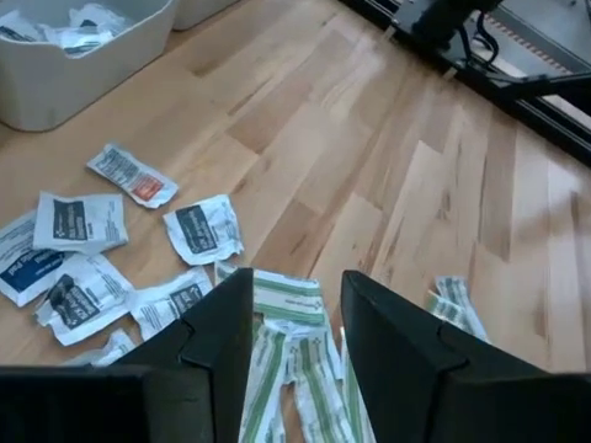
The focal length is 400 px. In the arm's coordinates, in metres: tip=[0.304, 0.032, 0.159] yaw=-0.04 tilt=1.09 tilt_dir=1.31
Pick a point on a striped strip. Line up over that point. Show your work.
Striped strip: pixel (283, 323)
Going straight down, the gripper lands at: (177, 425)
Offset right in the picture ≈ 0.062 m
Offset up in the picture ≈ 0.069 m
Picture right, in the arm's axes = (cos(yaw), sin(yaw)) = (cos(-0.04), sin(-0.04)) = (0.999, -0.040)
Picture up, in the arm's axes = (-sin(yaw), cos(yaw)) = (0.040, 0.999)
Move = offset right × picture right + offset up × picture up = 0.062 × (0.999, -0.040) + 0.069 × (0.040, 0.999) = (0.065, 0.066) m
Target = tip + move = (0.304, 0.032) + (0.065, 0.066) = (0.369, 0.098) m
Length of the move = √(0.065² + 0.066²) = 0.093 m
Lined up already (within 0.02 m)? 0.093 ≥ 0.02, so no
